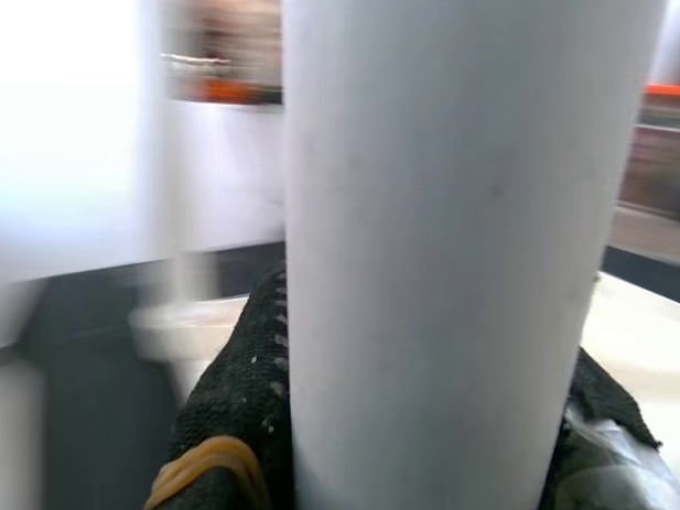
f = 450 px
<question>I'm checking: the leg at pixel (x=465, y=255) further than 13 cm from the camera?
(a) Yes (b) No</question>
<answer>(b) No</answer>
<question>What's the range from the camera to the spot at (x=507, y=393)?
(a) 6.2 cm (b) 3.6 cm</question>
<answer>(a) 6.2 cm</answer>
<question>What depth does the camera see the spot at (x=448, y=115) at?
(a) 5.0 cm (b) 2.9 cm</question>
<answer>(a) 5.0 cm</answer>
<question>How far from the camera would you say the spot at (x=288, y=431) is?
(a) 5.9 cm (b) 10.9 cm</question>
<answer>(a) 5.9 cm</answer>
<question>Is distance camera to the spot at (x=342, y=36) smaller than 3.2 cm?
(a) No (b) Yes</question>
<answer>(a) No</answer>
